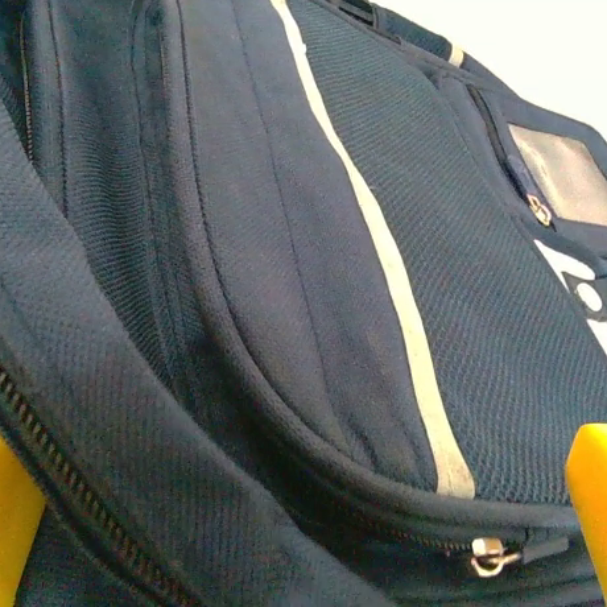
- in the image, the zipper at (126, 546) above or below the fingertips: Below.
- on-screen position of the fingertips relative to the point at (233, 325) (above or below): Below.
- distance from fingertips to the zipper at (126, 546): 3 centimetres.
